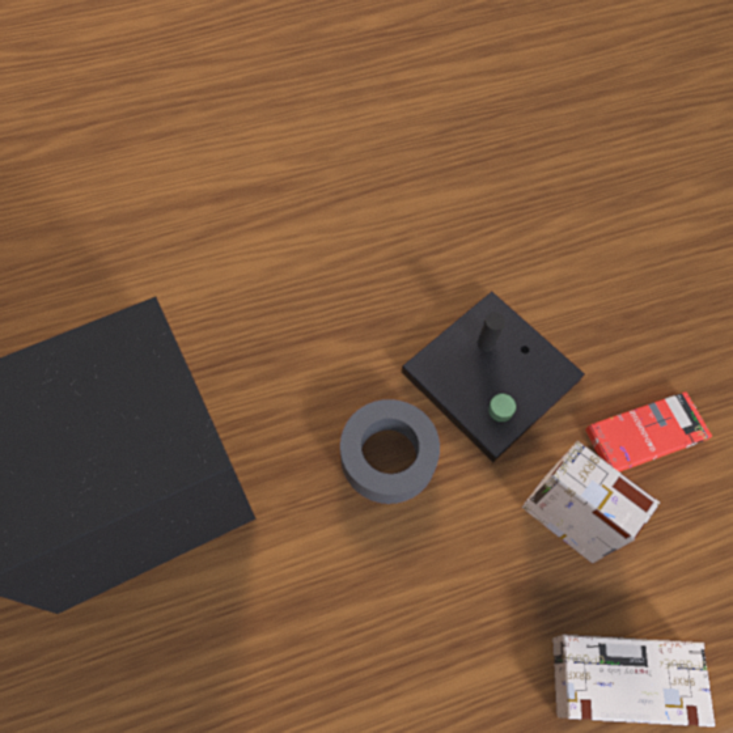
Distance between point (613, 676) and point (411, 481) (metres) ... 0.134
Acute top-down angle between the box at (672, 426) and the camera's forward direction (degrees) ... 66
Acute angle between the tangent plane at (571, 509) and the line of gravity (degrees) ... 0
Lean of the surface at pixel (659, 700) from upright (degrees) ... 90
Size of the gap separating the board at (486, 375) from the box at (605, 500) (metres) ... 0.025
